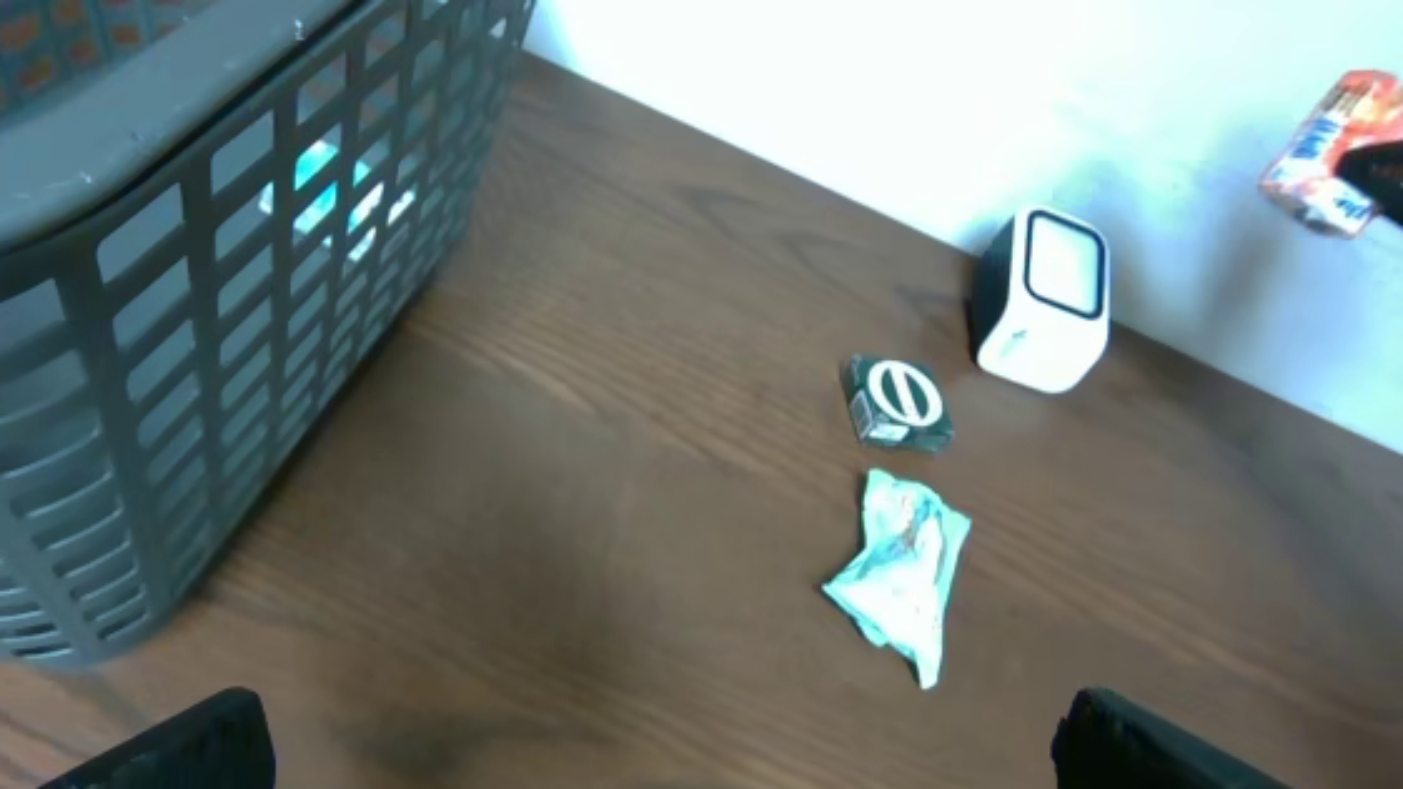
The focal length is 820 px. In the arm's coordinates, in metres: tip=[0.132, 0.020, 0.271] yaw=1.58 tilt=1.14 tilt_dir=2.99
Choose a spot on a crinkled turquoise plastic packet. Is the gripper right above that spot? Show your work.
Crinkled turquoise plastic packet: pixel (888, 589)
Spot straight below the gripper: below the image
Gap right in the image ≈ 0.218 m
Gap up in the image ≈ 0.180 m
Image right, in the arm's axes = (cos(yaw), sin(yaw)) = (cos(1.58), sin(1.58)) = (-0.009, 1.000)
Image up, in the arm's axes = (-sin(yaw), cos(yaw)) = (-1.000, -0.009)
Move = gap right × image right + gap up × image up = 0.218 × (-0.009, 1.000) + 0.180 × (-1.000, -0.009) = (-0.182, 0.216) m
New position = tip + move = (0.132, 0.020) + (-0.182, 0.216) = (-0.050, 0.236) m
Length of the move = √((-0.182)² + 0.216²) = 0.282 m
Lined up (within 0.02 m)? 0.282 ≥ 0.02, so no
